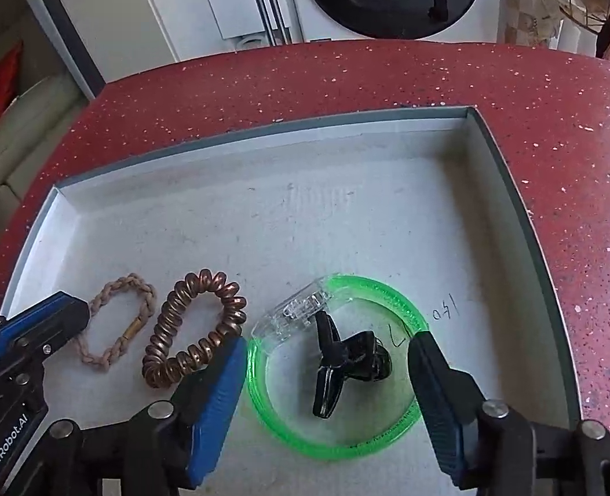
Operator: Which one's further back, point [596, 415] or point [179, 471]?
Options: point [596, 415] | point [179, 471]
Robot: point [596, 415]
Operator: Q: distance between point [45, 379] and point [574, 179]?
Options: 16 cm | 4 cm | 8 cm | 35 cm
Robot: 35 cm
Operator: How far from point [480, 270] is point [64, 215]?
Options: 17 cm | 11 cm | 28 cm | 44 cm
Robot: 28 cm
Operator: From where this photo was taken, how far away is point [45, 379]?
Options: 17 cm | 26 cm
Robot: 17 cm
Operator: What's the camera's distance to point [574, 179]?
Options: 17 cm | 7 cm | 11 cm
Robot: 17 cm
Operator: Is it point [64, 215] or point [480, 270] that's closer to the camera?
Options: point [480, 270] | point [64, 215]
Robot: point [480, 270]
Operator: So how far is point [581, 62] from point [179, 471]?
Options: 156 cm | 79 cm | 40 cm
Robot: 40 cm
